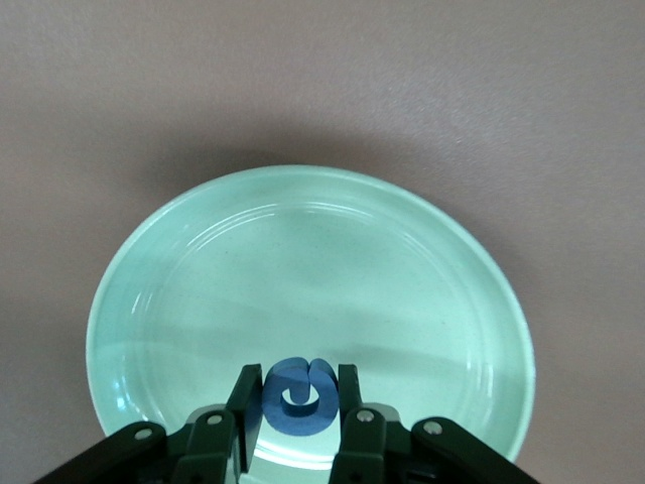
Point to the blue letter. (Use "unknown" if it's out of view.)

<299, 397>

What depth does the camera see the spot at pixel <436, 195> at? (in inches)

It's 6.7 in away.

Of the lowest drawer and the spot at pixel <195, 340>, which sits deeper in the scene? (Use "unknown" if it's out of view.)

unknown

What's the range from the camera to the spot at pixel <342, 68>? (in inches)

6.3 in.

